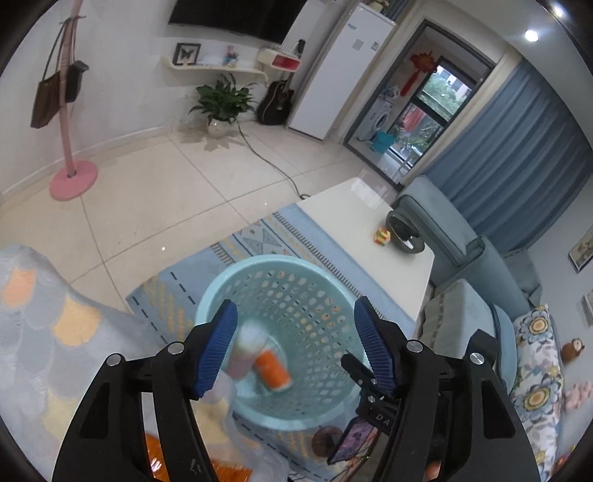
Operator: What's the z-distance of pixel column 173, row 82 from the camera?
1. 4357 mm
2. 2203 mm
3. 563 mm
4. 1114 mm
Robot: 4.
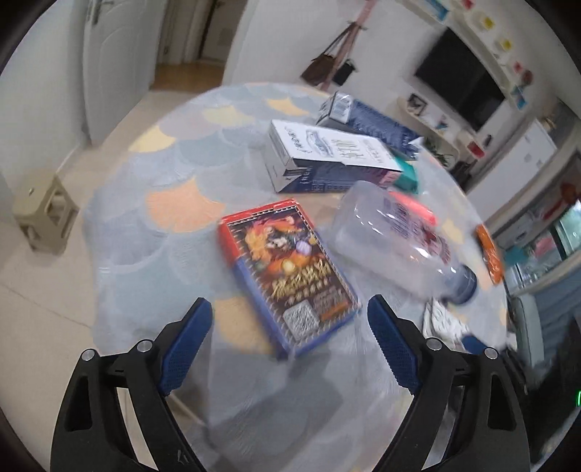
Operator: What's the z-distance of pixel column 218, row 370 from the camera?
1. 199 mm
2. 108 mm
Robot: 2.
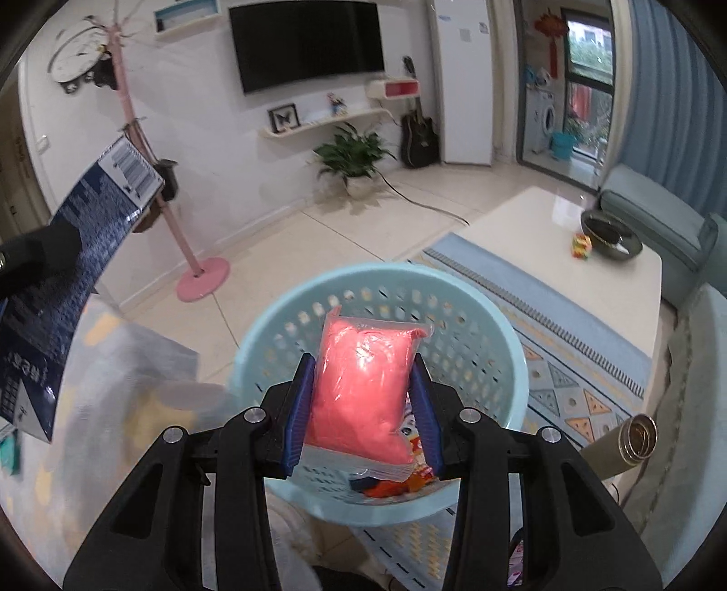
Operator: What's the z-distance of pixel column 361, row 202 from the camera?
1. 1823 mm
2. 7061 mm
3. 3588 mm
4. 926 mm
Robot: 1.
